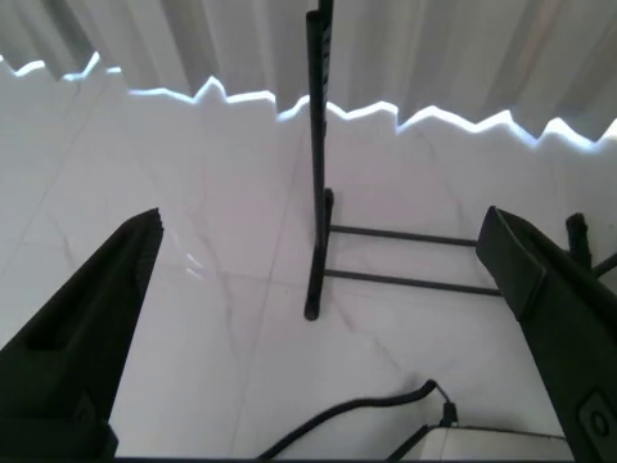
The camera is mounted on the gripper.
Q1. If you measured from the camera, would point (260,242) or point (364,426) be closer?
A1. point (364,426)

Q2. Note to self: check how much farther point (144,416) is from the camera than point (5,368). Round it.
A2. roughly 0.87 metres

Q3. Judge whether point (483,364) lies more than 1.7 metres away from the camera. Answer yes or no.
A3. no

